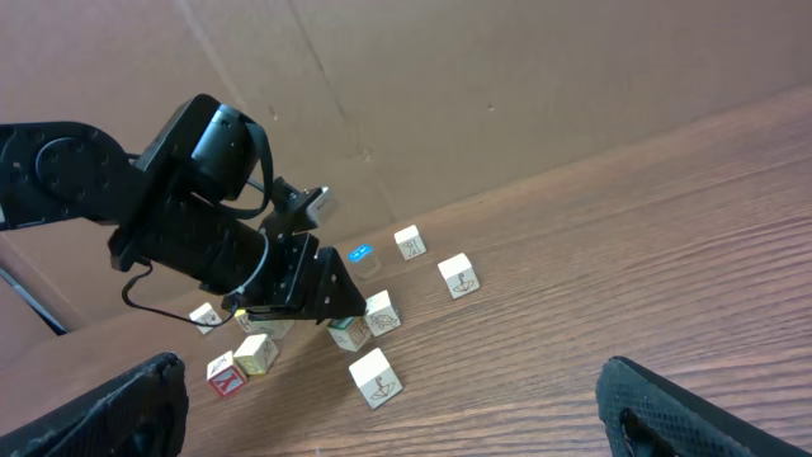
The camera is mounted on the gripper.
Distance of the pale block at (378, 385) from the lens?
~13 in.
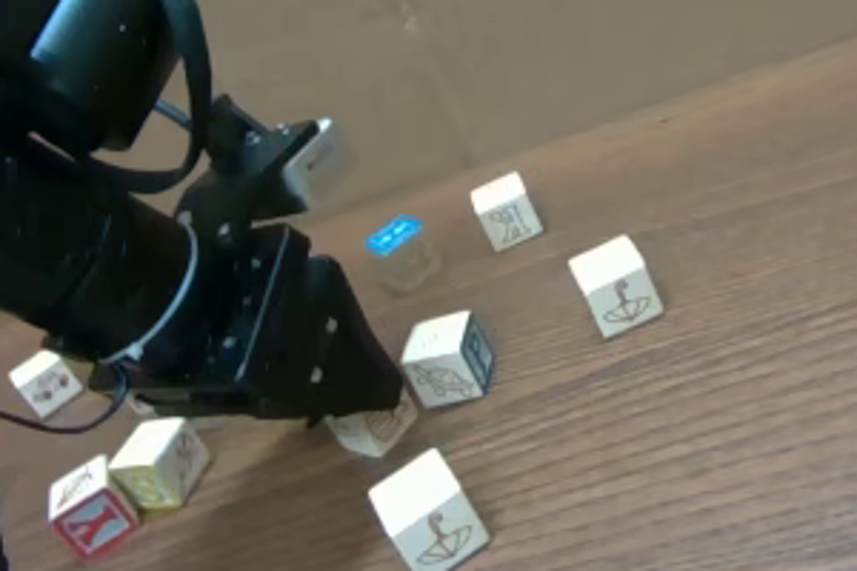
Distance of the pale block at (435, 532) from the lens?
~13 in.
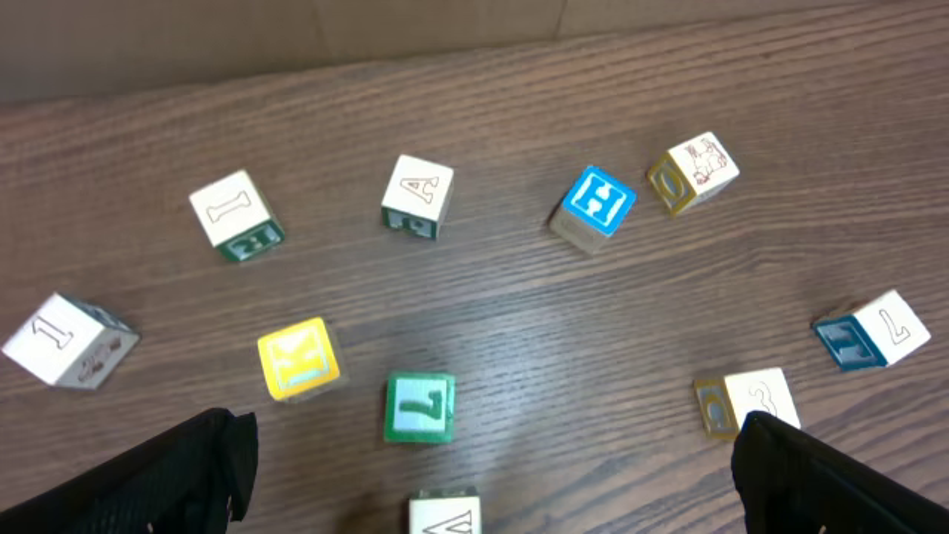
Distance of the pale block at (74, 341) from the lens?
~8 in.
